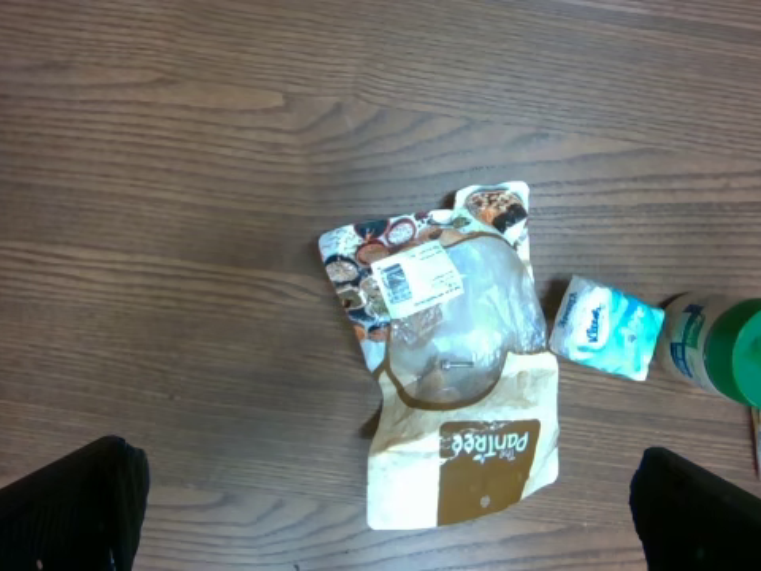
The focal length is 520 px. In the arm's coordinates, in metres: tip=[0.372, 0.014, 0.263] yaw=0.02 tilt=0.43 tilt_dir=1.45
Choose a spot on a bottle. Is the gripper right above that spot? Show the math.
Bottle: at (752, 348)
Where the gripper would land: (360, 327)
Error right in the picture: about 0.225 m
Error up in the picture: about -0.006 m
Picture right, in the arm's axes = (cos(yaw), sin(yaw)) = (cos(0.02), sin(0.02)) = (1.000, 0.020)
Picture up, in the arm's axes = (-sin(yaw), cos(yaw)) = (-0.020, 1.000)
Move = error right * picture right + error up * picture up = 0.225 * (1.000, 0.020) + (-0.006) * (-0.020, 1.000) = (0.225, -0.001) m
Goal = tip + move = (0.372, 0.014) + (0.225, -0.001) = (0.597, 0.013) m
Length of the move = sqrt(0.225^2 + (-0.001)^2) = 0.225 m
Lined up (within 0.02 m)? 0.225 >= 0.02, so no
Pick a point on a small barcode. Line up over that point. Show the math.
Small barcode: at (400, 292)
Where the gripper would land: (360, 327)
Error right in the picture: about 0.024 m
Error up in the picture: about 0.023 m
Picture right, in the arm's axes = (cos(yaw), sin(yaw)) = (cos(0.02), sin(0.02)) = (1.000, 0.020)
Picture up, in the arm's axes = (-sin(yaw), cos(yaw)) = (-0.020, 1.000)
Move = error right * picture right + error up * picture up = 0.024 * (1.000, 0.020) + 0.023 * (-0.020, 1.000) = (0.024, 0.023) m
Goal = tip + move = (0.372, 0.014) + (0.024, 0.023) = (0.396, 0.037) m
Length of the move = sqrt(0.024^2 + 0.023^2) = 0.033 m
Lined up to begin with (within 0.02 m)? 0.033 >= 0.02, so no
